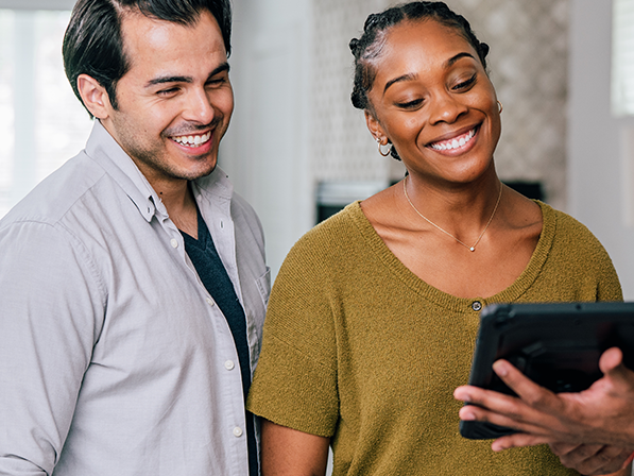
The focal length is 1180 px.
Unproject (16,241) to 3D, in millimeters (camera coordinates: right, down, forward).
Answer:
(-365, 4, 1498)

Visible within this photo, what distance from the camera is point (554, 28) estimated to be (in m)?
4.99

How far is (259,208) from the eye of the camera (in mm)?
6725

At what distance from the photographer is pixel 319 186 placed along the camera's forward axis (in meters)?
5.66

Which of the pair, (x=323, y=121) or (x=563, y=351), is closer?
(x=563, y=351)

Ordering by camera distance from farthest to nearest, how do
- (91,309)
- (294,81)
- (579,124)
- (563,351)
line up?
(294,81) → (579,124) → (91,309) → (563,351)

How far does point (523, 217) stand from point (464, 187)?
0.12 metres

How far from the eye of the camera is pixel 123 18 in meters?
1.59

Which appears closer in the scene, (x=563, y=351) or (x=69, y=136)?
(x=563, y=351)

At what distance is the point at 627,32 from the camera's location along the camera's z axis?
451 centimetres

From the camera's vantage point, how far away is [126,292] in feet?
5.07

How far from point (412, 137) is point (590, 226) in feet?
10.9

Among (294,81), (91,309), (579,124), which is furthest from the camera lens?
(294,81)

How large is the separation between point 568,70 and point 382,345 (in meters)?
3.72

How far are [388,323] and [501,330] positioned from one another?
43 cm

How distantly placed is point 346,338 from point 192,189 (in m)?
0.38

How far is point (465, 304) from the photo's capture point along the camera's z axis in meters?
1.57

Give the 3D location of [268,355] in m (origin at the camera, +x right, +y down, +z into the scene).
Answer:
(-0.06, 0.16, 1.58)

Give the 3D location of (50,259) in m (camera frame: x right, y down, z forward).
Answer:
(-0.32, 0.03, 1.50)

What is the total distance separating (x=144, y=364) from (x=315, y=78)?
4.28m

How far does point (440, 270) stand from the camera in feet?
5.28

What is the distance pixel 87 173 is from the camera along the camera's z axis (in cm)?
161

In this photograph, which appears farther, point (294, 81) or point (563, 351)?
point (294, 81)
